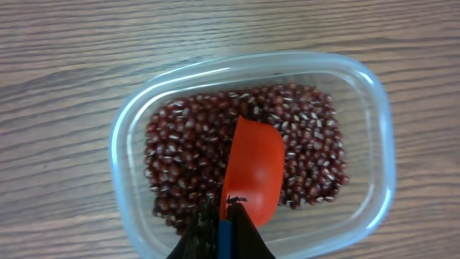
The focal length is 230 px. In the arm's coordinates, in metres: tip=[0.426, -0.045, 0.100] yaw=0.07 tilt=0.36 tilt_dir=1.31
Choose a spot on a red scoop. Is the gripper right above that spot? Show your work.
Red scoop: pixel (256, 169)
Spot straight below the gripper: (217, 174)
Offset right in the picture ~ 0.019 m
Offset up in the picture ~ 0.011 m
Picture right, in the arm's axes = (cos(yaw), sin(yaw)) = (cos(0.07), sin(0.07)) = (0.998, 0.070)
Picture up, in the arm's axes = (-sin(yaw), cos(yaw)) = (-0.070, 0.998)
Move = offset right * picture right + offset up * picture up = 0.019 * (0.998, 0.070) + 0.011 * (-0.070, 0.998) = (0.018, 0.012) m
New position = tip + move = (0.426, -0.045) + (0.018, 0.012) = (0.444, -0.033) m
Distance to move = sqrt(0.018**2 + 0.012**2) = 0.022 m
Lined up (within 0.02 m)? 0.022 >= 0.02, so no
